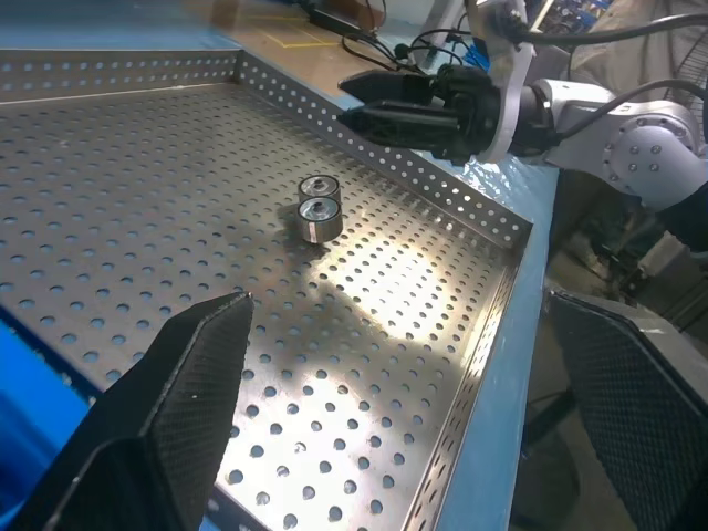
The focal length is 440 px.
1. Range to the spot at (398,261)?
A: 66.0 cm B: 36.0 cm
B
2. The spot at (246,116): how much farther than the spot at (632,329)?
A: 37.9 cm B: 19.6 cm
A
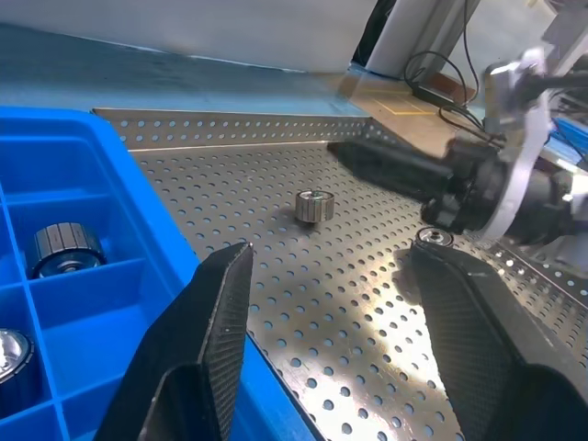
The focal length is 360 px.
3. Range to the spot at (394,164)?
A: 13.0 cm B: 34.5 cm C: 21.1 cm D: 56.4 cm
C
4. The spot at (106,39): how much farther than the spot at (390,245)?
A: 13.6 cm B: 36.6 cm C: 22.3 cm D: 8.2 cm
A
